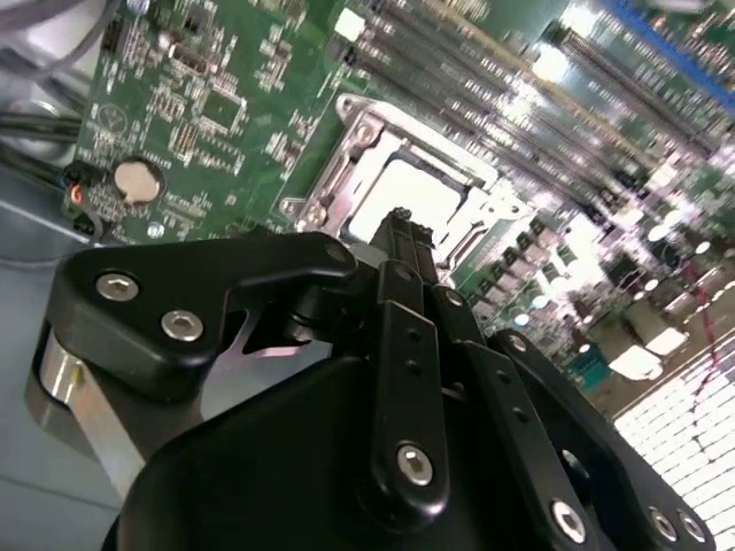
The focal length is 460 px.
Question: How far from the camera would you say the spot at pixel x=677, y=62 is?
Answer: 18.3 cm

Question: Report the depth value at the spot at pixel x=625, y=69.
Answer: 18.4 cm

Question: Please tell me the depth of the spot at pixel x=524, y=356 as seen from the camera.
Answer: 11.3 cm

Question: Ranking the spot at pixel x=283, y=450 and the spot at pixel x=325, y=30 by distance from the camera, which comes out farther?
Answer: the spot at pixel x=325, y=30

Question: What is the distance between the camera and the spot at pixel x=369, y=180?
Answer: 20.6 cm

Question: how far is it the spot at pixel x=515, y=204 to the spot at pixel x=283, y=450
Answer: 18.4 cm

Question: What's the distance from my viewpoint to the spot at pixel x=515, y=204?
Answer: 21.8 cm

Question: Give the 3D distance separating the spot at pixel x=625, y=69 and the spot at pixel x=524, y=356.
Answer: 14.3 cm

